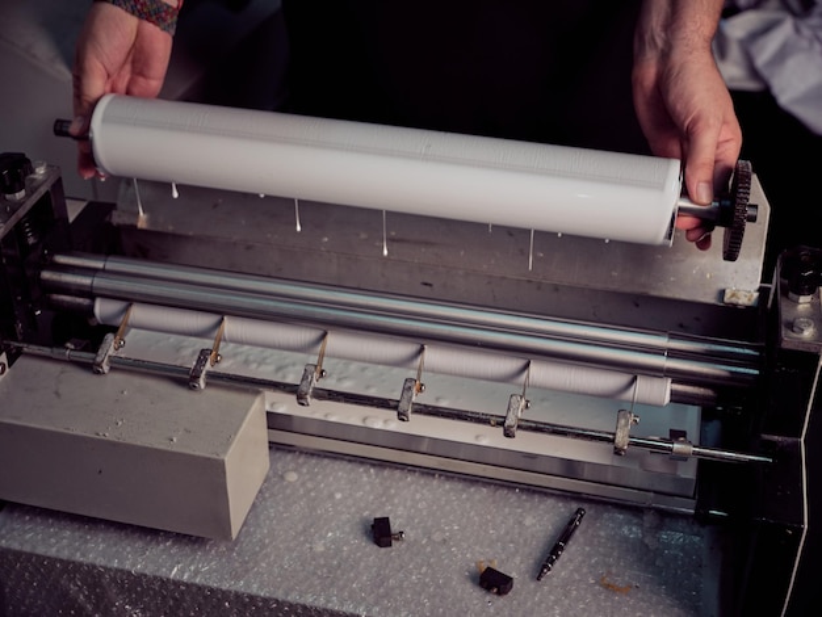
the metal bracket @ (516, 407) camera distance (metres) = 1.392
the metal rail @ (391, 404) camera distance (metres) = 1.414
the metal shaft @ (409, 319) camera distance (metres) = 1.428
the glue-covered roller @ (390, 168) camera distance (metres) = 1.395
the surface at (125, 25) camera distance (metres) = 1.674
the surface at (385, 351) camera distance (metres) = 1.451
